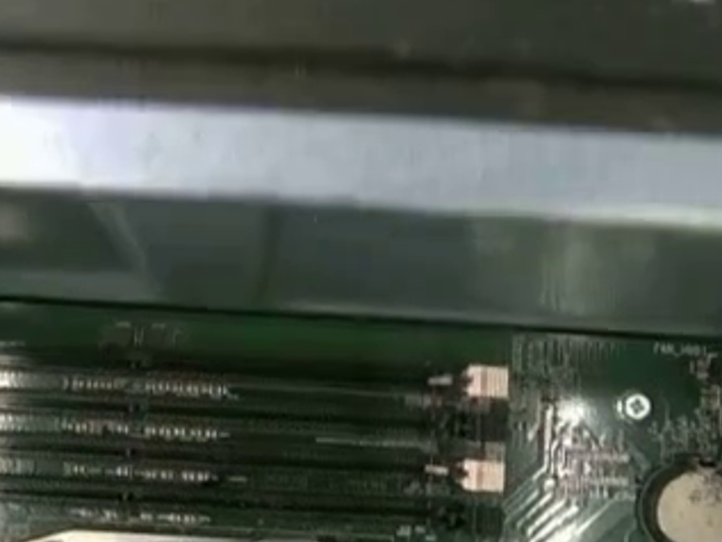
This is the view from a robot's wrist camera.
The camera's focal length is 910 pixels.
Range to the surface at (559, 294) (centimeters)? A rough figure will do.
Approx. 18 centimeters.
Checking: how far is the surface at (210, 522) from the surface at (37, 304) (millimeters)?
Approx. 65 millimeters.
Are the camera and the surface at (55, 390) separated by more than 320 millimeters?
No.
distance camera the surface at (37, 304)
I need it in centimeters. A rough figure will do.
Approx. 21 centimeters.
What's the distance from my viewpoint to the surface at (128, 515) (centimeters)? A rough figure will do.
Approx. 20 centimeters.
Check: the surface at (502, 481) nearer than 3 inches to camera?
No.
